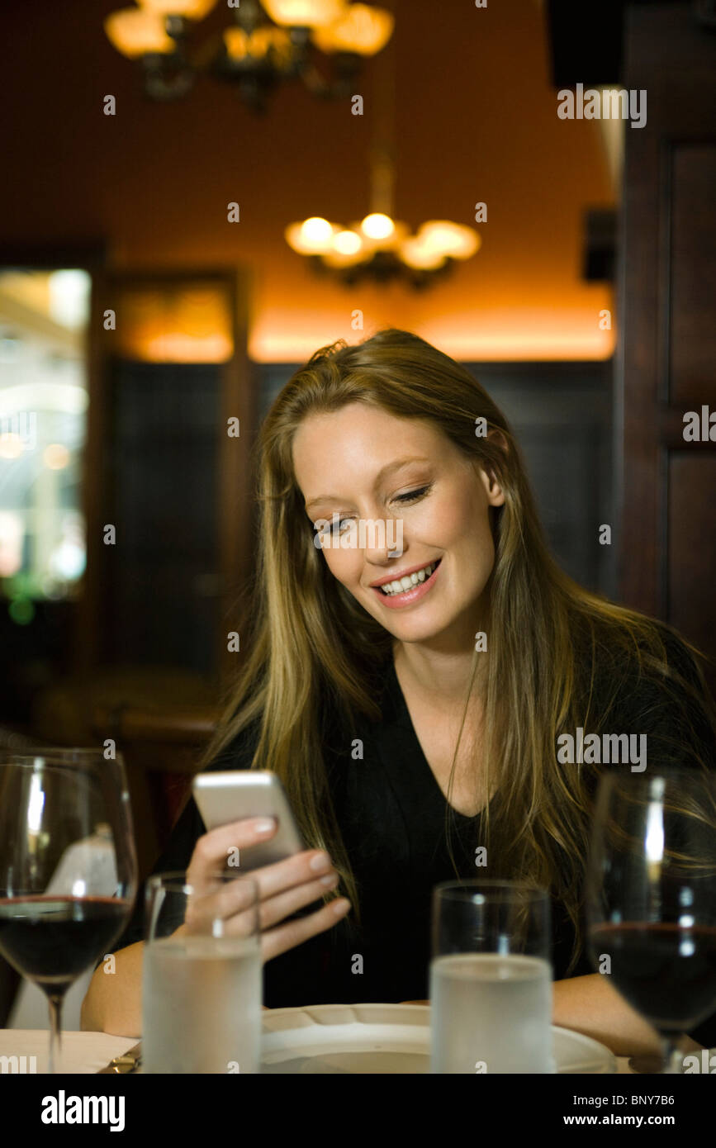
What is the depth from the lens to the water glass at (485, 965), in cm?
69.9
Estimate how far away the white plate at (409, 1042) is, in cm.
85.8
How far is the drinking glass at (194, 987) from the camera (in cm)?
69.8
